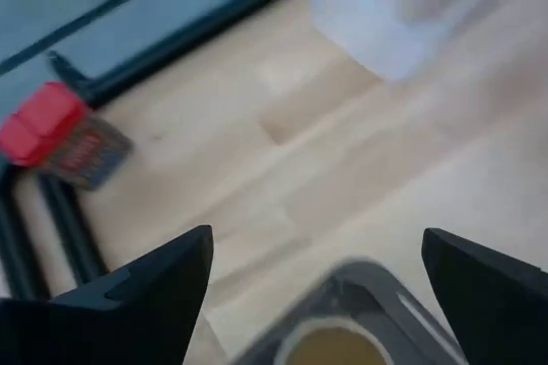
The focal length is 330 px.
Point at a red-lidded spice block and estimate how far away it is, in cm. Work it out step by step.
Location: (55, 138)
Edge pixels: (39, 169), (89, 109)
Apparent span = sqrt((89 - 39)**2 + (169 - 109)**2) = 78 px
Real span ~ 6.1 cm
Distance = focal length * real span / apparent span = 330 * 6.1 / 78 = 25.8 cm
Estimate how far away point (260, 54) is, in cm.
34.4
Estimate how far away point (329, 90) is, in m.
0.33
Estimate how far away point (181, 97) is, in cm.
33.8
